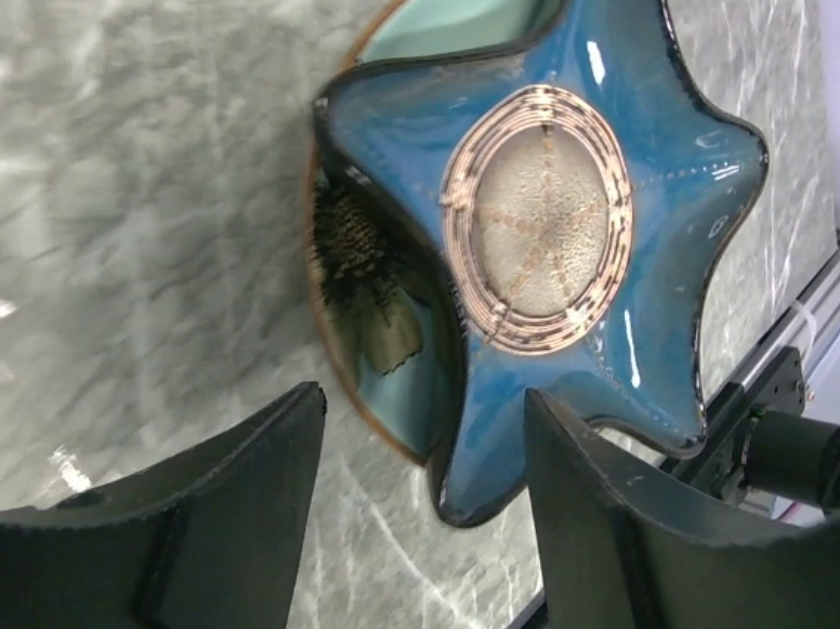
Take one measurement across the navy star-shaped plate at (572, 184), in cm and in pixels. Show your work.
Real size ≈ 15.7 cm
Edges: (508, 45), (637, 437)
Apparent size = √((637 - 508)² + (437 - 45)²) = 413 px
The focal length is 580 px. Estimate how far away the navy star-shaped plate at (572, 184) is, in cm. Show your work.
Depth = focal length × real size / apparent size = 580 × 15.7 / 413 = 22.0 cm
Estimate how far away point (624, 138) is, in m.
0.246
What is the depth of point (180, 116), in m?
0.186
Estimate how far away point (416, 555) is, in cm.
26.8
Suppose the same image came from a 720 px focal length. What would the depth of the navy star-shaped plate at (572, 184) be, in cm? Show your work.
Depth = focal length × real size / apparent size = 720 × 15.7 / 413 = 27.4 cm
